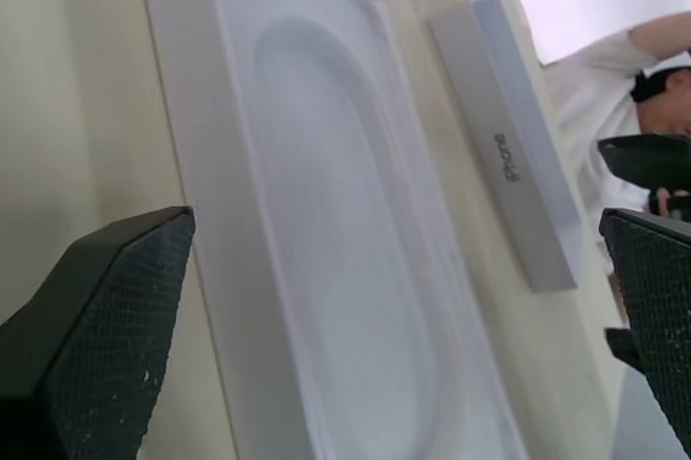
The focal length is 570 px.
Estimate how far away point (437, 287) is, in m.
0.23
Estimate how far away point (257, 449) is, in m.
0.12
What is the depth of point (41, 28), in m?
0.12
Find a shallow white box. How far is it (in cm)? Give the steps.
Pixel: (473, 35)
Endpoints: (462, 4), (571, 288)
Apparent size = √((571 − 462)² + (288 − 4)²) = 304 px
Real size ≈ 19.3 cm
Depth = focal length × real size ÷ apparent size = 570 × 19.3 ÷ 304 = 36.2 cm
